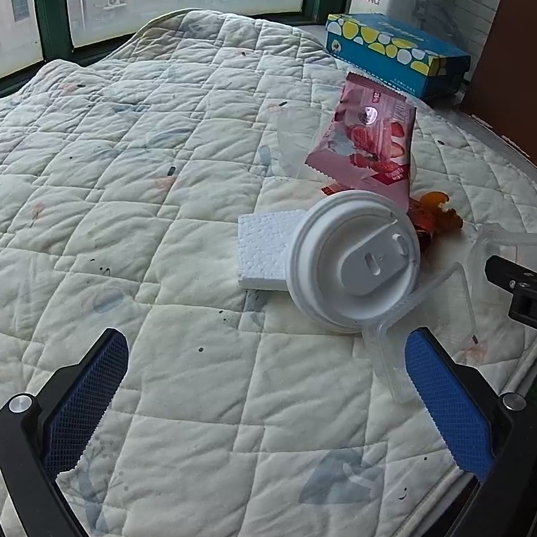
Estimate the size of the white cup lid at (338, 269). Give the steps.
Physical size ≈ 9.3 cm
Endpoints: (296, 305), (406, 214)
Apparent size = √((406 - 296)² + (305 - 214)²) = 143 px
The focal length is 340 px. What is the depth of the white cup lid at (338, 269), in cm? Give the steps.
Distance from the camera = focal length × physical size / apparent size = 340 × 9.3 / 143 = 22.1 cm
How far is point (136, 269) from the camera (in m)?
0.242
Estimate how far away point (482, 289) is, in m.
0.250
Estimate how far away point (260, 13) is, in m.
0.693
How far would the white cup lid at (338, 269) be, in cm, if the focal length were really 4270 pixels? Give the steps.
Distance from the camera = focal length × physical size / apparent size = 4270 × 9.3 / 143 = 277.7 cm
